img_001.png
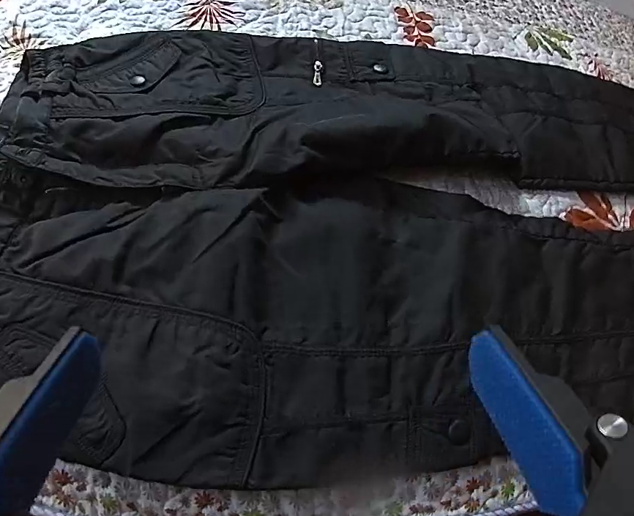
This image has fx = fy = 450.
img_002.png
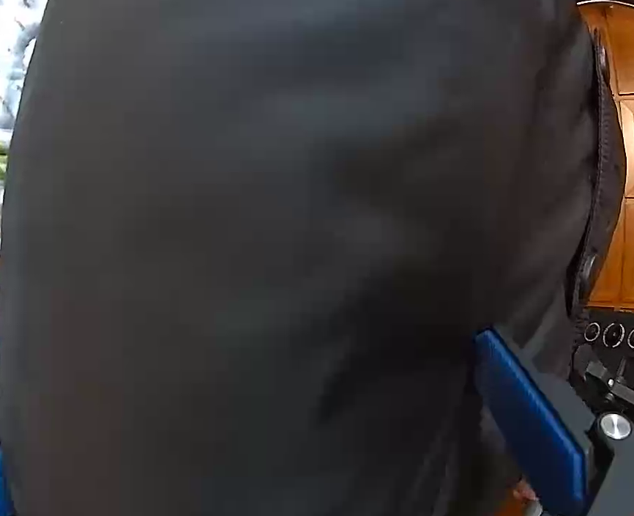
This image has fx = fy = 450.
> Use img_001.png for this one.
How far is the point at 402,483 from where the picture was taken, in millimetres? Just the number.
313
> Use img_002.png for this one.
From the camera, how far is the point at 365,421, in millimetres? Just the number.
93
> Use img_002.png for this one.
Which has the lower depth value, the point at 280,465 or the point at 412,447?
point at 280,465
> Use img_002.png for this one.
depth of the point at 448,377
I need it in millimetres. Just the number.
109
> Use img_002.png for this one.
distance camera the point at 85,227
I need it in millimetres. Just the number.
70
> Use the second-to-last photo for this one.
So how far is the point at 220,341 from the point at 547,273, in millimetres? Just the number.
304
